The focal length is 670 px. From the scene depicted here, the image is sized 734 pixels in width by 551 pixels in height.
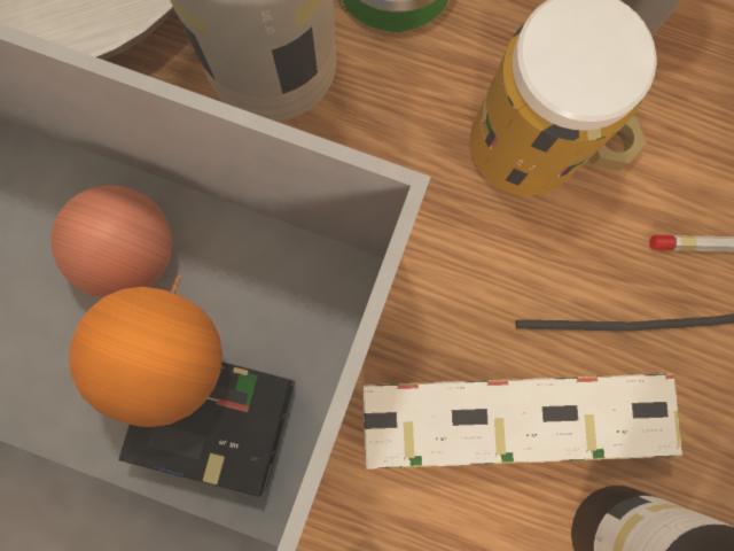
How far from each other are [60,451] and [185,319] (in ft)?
0.49

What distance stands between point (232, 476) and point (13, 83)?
9.35 inches

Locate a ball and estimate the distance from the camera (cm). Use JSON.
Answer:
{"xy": [110, 240], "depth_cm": 36.6}

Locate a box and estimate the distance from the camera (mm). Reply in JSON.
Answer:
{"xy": [521, 420], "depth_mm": 381}

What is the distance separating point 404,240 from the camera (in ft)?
0.87

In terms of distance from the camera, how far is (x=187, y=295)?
1.401 feet

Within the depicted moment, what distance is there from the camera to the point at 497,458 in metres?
0.38

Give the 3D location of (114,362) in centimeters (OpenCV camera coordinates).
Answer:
(-11.9, 4.1, 31.6)

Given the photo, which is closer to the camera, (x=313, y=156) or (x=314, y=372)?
(x=313, y=156)

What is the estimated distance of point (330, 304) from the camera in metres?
0.43

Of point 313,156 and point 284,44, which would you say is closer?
point 313,156

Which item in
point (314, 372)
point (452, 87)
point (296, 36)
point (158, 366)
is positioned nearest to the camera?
point (158, 366)

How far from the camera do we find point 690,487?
417 millimetres

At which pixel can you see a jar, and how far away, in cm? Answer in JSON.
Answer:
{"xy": [561, 93], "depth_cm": 32.0}

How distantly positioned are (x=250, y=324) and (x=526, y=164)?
7.63 inches

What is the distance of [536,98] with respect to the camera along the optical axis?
32.2 centimetres

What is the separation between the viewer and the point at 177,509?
40.5 cm

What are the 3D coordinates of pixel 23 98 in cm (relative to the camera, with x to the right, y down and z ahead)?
(-18.4, -9.5, 36.1)

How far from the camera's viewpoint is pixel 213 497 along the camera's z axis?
0.41 m

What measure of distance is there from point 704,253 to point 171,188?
0.35 m
